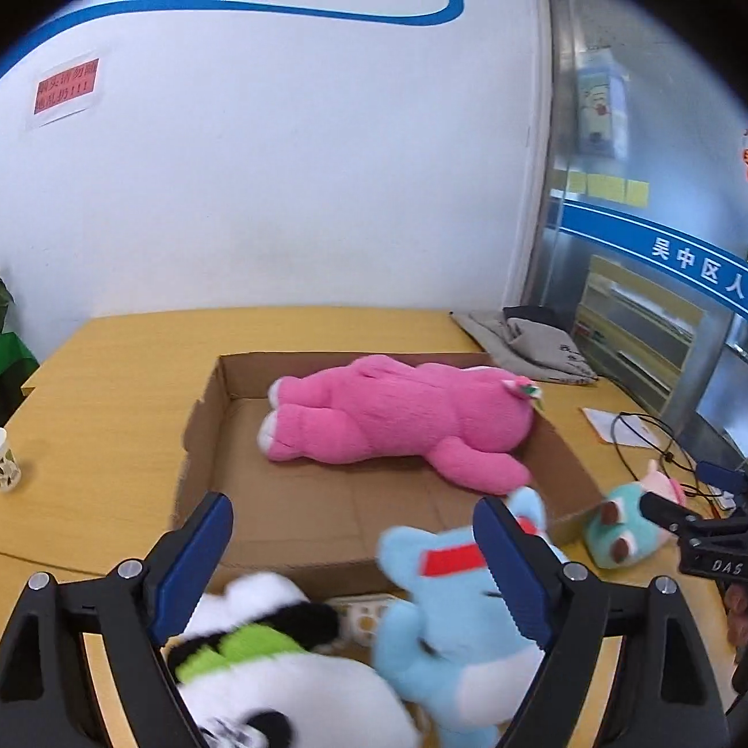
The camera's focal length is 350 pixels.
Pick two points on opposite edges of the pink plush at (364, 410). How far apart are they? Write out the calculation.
True size: about 35.8 cm
Opposite edges: (267, 396), (527, 436)
Size in pixels = sqrt((527 - 267)^2 + (436 - 396)^2) = 263 px
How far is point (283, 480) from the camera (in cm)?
40.9
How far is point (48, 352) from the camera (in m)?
0.84
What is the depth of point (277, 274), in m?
0.90
